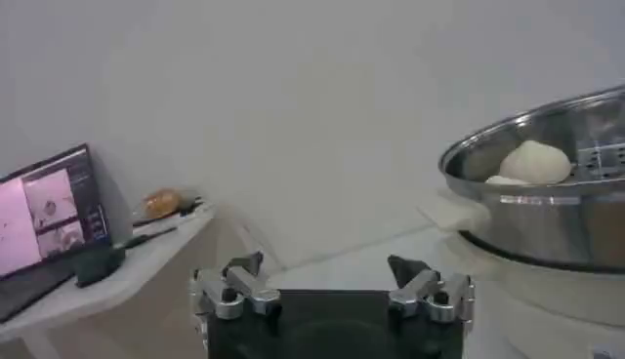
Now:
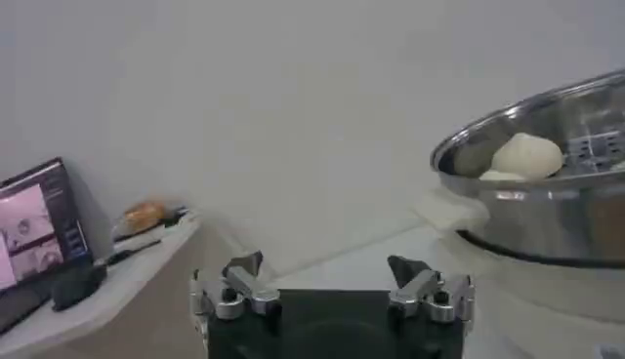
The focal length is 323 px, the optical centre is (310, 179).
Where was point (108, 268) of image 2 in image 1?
[127, 251]
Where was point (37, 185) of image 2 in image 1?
[63, 170]
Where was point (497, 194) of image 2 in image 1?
[501, 198]
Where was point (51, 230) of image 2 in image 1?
[74, 213]
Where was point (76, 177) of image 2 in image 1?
[100, 163]
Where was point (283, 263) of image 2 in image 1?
[293, 256]
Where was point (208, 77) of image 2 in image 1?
[229, 73]
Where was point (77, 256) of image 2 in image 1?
[98, 238]
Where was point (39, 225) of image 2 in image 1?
[64, 208]
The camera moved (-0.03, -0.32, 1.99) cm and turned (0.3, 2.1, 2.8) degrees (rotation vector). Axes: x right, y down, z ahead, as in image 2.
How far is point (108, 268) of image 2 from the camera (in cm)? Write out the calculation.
Match in image 1: (127, 251)
Lens distortion: small
Without the rotation = (127, 251) rotated by (-0.3, -2.1, -2.8) degrees = (115, 264)
Parallax in x = 115 - 108 = 7 px, too small to triangulate
Depth ~ 62.3 cm
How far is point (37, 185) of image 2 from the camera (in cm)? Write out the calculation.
Match in image 1: (63, 170)
Lens distortion: small
Without the rotation = (63, 170) rotated by (-0.3, -2.1, -2.8) degrees = (44, 184)
Parallax in x = 44 - 37 = 7 px, too small to triangulate
Depth ~ 74.8 cm
